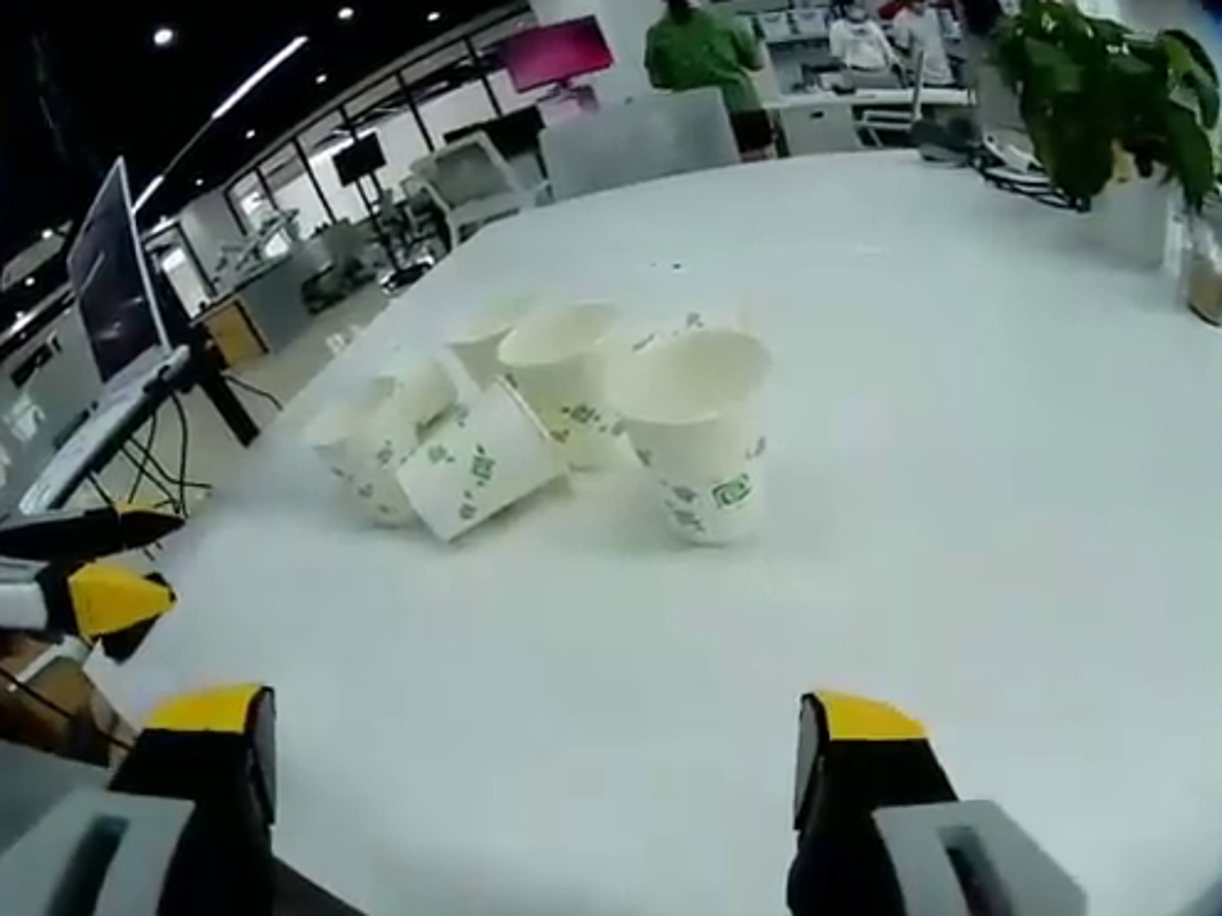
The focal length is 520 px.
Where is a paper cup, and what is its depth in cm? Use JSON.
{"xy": [687, 391], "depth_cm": 22.8}
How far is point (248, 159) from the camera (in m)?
4.51
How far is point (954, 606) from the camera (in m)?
0.15
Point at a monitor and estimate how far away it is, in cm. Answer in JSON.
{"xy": [556, 53], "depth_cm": 232.6}
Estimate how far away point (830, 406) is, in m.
0.28
